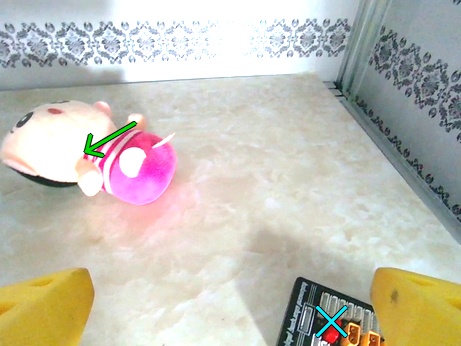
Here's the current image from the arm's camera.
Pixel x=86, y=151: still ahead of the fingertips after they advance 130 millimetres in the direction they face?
yes
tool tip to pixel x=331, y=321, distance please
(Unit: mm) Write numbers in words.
one hundred seventy-three millimetres
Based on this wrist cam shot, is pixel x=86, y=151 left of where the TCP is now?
yes
